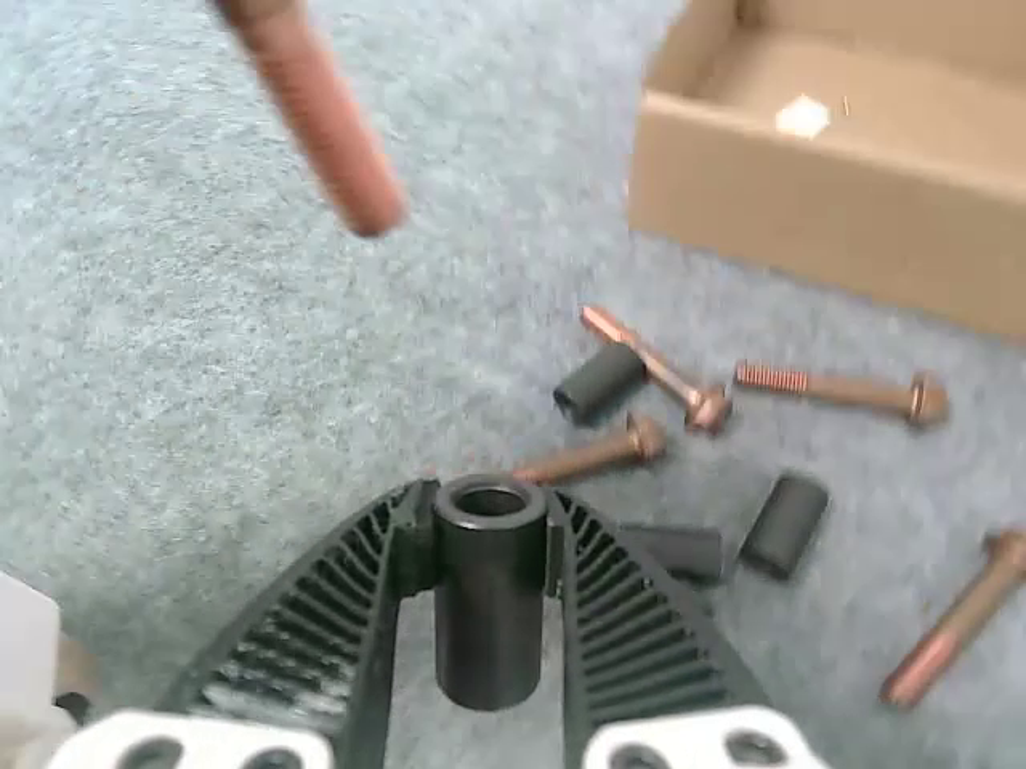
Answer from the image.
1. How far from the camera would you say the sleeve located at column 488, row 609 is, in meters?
0.124 meters from the camera.
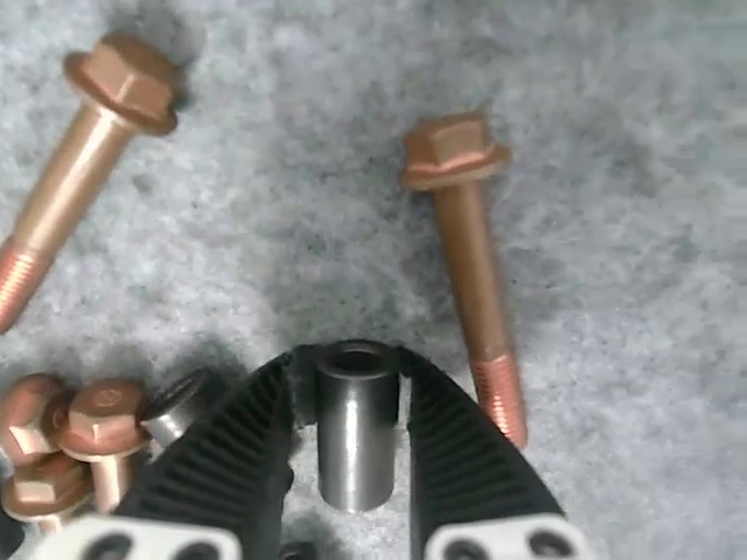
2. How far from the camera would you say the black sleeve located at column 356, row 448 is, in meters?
0.105 meters from the camera.
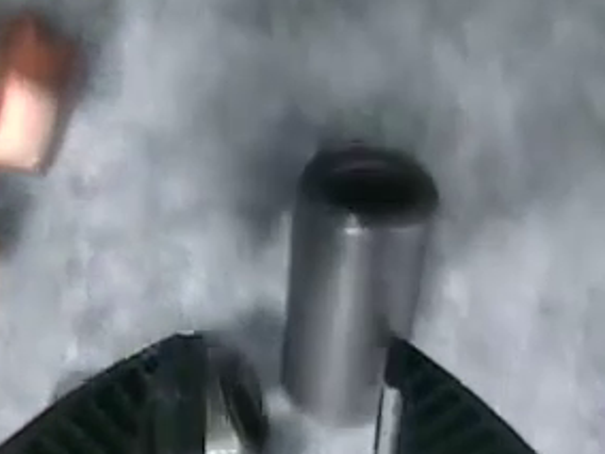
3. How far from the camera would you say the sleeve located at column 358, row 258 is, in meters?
0.124 meters from the camera.
